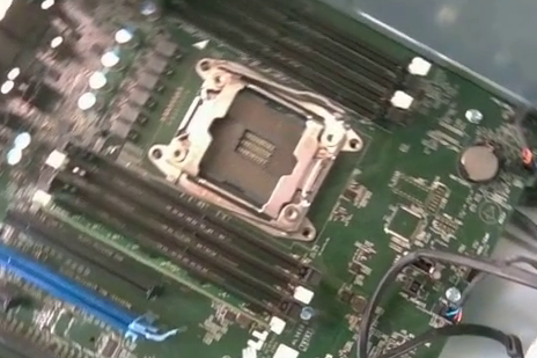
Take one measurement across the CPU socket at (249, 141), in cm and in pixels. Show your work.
Actual size ~ 8.3 cm
Edges: (188, 111), (323, 178)
Apparent size = sqrt((323 - 188)**2 + (178 - 111)**2) = 151 px
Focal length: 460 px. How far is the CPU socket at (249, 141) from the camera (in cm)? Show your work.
Depth = focal length * actual size / apparent size = 460 * 8.3 / 151 = 25.3 cm
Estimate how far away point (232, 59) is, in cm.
25.5
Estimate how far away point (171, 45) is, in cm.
25.0
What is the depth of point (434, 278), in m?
0.242
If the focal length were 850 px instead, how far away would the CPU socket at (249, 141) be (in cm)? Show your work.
Depth = focal length * actual size / apparent size = 850 * 8.3 / 151 = 46.7 cm
